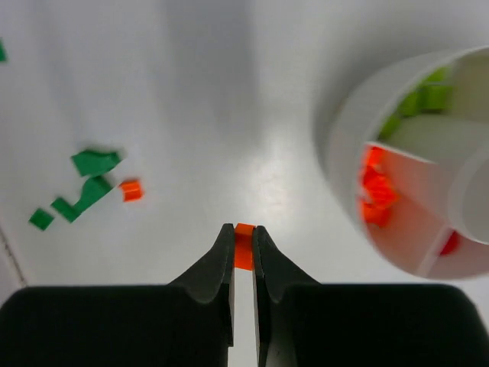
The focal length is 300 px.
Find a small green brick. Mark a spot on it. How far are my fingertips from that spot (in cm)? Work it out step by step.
Where the fingertips would meet: at (244, 231), depth: about 14.9 cm
Small green brick: at (41, 218), depth: about 27.3 cm
Forward = object depth - fingertip depth = 27.3 - 14.9 = 12.4 cm
Right of the fingertips: about -18.8 cm
Down from the fingertips: about 0.7 cm
Total distance = sqrt(forward^2 + right^2 + down^2) = sqrt(12.4^2 + (-18.8)^2 + 0.7^2) = 22.5 cm
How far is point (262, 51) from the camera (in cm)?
23.5
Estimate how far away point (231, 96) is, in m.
0.245
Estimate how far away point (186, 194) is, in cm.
27.4
